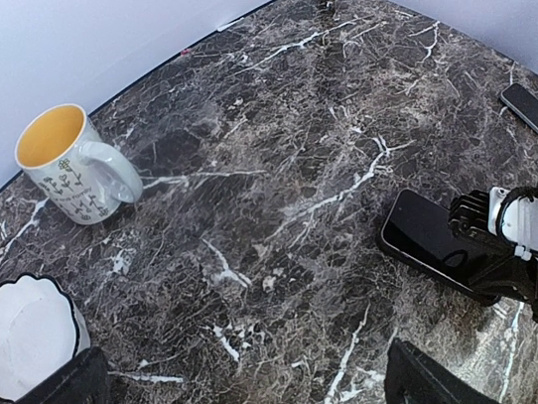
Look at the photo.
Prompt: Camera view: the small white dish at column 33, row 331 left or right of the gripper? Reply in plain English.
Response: In the photo, the small white dish is found to the left of the gripper.

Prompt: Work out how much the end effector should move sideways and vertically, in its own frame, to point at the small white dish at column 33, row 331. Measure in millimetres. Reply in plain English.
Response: The in-plane displacement from the gripper axis to the small white dish at column 33, row 331 amounts to 227 millimetres left and 174 millimetres down.

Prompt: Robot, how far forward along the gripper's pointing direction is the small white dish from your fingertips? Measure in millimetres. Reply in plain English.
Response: The forward distance from the fingertips along the approach axis to the small white dish is 148 millimetres.

